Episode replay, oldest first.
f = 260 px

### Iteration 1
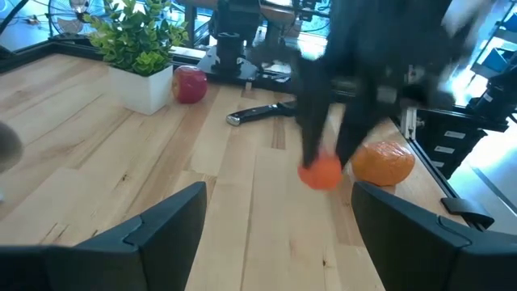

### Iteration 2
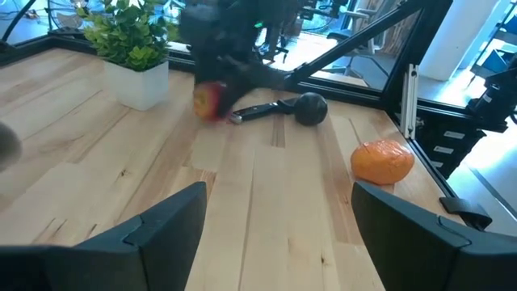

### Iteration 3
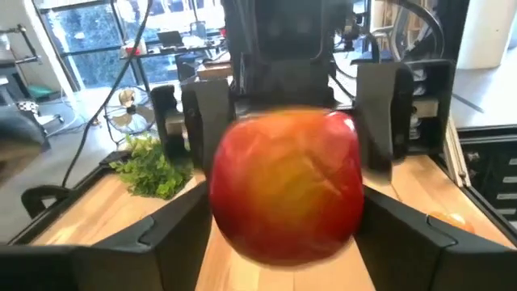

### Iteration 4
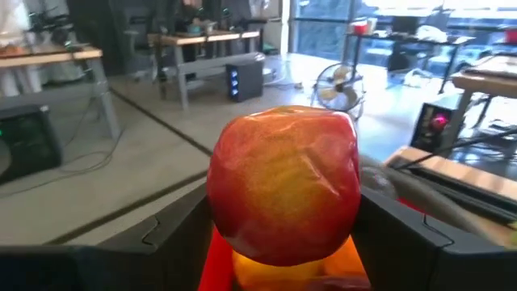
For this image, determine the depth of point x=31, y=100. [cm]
approximately 208.4 cm
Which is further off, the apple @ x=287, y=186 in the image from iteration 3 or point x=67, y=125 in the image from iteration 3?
point x=67, y=125 in the image from iteration 3
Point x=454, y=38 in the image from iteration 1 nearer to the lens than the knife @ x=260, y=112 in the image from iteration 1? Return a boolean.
true
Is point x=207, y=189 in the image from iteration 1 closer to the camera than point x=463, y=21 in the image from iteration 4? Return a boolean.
true
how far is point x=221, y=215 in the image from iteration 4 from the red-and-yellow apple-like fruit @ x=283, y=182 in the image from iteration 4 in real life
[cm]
approximately 2.5 cm
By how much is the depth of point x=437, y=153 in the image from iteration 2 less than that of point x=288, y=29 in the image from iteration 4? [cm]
434.0 cm
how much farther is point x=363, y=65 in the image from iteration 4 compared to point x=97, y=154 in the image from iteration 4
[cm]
approximately 219.7 cm
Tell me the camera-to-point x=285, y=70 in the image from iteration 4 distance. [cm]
approximately 463.1 cm
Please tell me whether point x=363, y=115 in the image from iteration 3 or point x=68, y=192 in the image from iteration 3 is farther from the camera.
point x=68, y=192 in the image from iteration 3
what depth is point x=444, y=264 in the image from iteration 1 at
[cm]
approximately 6.1 cm
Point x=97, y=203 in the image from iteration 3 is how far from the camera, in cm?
approximately 52.4 cm
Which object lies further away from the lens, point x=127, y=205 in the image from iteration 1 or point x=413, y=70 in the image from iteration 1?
point x=127, y=205 in the image from iteration 1
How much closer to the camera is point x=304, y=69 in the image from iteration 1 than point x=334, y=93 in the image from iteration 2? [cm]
36.2 cm
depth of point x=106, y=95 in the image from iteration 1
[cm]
approximately 44.1 cm
